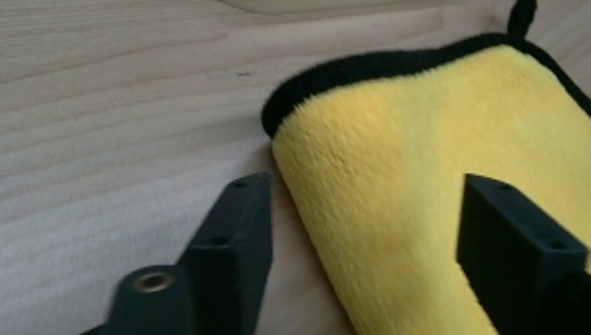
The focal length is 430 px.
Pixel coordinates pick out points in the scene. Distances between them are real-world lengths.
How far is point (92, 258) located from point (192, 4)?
0.111m

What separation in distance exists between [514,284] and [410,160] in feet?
0.192

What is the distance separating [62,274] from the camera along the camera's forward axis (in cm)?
11.0

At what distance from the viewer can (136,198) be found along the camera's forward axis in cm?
12.7

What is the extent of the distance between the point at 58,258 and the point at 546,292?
0.362 ft

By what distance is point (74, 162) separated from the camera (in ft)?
0.419

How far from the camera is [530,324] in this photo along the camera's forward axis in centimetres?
6.9

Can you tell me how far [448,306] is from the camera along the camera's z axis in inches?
4.09

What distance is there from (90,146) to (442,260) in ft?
0.350

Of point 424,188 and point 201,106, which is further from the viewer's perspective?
point 201,106

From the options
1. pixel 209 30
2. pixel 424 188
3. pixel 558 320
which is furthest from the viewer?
pixel 209 30

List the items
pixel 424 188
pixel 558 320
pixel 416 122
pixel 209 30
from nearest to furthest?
pixel 558 320 < pixel 424 188 < pixel 416 122 < pixel 209 30

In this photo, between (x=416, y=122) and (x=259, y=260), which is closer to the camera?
(x=259, y=260)

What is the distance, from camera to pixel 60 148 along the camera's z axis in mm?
129

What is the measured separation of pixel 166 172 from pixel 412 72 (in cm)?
9.7

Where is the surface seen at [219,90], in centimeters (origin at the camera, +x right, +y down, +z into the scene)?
(-2.7, -2.8, 15.9)

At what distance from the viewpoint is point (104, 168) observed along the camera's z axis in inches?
5.09

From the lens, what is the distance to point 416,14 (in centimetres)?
23.2

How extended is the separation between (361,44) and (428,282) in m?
0.129

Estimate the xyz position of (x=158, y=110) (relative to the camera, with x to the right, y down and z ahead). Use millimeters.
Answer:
(-45, -19, 146)

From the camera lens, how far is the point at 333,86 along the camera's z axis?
0.444 feet

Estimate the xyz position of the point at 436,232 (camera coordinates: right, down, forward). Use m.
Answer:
(0.041, 0.019, 0.122)

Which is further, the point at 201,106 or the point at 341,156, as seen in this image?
the point at 201,106
